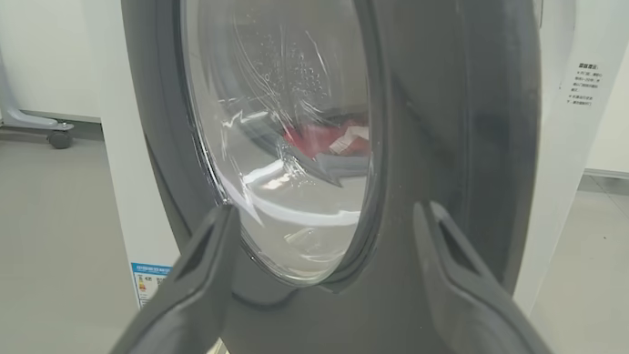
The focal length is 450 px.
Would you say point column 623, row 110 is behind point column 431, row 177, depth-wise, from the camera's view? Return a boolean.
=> True
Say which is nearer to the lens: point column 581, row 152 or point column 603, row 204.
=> Point column 581, row 152
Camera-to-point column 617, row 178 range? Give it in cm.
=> 128.7 cm
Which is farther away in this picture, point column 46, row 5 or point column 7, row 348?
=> Point column 46, row 5
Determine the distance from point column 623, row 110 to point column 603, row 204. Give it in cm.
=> 25.5 cm
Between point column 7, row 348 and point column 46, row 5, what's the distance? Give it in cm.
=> 80.1 cm
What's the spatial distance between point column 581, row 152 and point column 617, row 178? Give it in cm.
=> 97.9 cm
